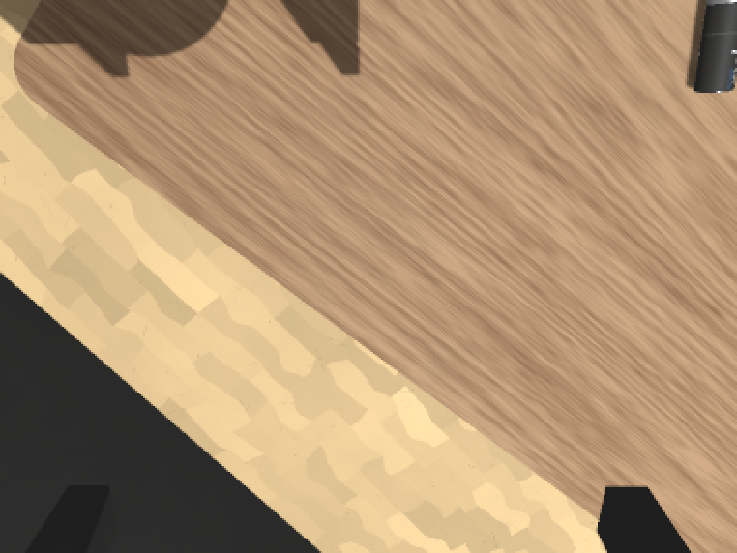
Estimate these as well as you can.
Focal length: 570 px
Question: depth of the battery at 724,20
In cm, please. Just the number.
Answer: 22.8

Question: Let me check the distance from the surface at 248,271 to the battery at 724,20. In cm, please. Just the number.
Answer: 22.5

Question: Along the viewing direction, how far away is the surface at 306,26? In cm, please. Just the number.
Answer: 23.7

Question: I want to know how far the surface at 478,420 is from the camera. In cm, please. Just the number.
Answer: 31.6

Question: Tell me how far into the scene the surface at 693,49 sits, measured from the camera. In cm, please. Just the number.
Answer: 24.4

